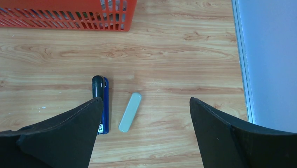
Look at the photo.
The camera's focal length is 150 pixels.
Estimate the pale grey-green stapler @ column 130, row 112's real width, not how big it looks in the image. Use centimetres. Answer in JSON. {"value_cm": 2.8}
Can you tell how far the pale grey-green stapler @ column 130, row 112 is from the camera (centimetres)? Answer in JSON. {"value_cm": 37.1}
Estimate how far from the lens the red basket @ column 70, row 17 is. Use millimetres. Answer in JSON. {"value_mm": 354}
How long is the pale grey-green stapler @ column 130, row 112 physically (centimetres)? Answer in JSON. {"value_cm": 10.3}
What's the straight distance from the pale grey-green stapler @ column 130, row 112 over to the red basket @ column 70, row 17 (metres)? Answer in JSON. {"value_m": 0.268}
